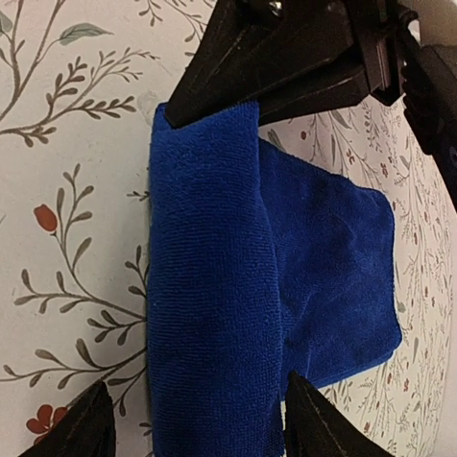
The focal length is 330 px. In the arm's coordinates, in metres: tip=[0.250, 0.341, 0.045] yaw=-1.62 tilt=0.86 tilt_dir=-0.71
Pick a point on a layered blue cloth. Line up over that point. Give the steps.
Layered blue cloth: at (272, 250)
Where the gripper would land: (191, 391)
Error right in the picture ≈ 0.028 m
Error up in the picture ≈ 0.047 m
Picture right, in the arm's axes = (cos(yaw), sin(yaw)) = (cos(-1.62), sin(-1.62)) = (-0.049, -0.999)
Picture up, in the arm's axes = (-sin(yaw), cos(yaw)) = (0.999, -0.049)
Move = error right × picture right + error up × picture up = 0.028 × (-0.049, -0.999) + 0.047 × (0.999, -0.049) = (0.046, -0.030) m
New position = tip + move = (0.250, 0.341) + (0.046, -0.030) = (0.296, 0.311) m
Distance to move = √(0.046² + (-0.030)²) = 0.055 m
Lined up already (within 0.02 m)? 0.055 ≥ 0.02, so no
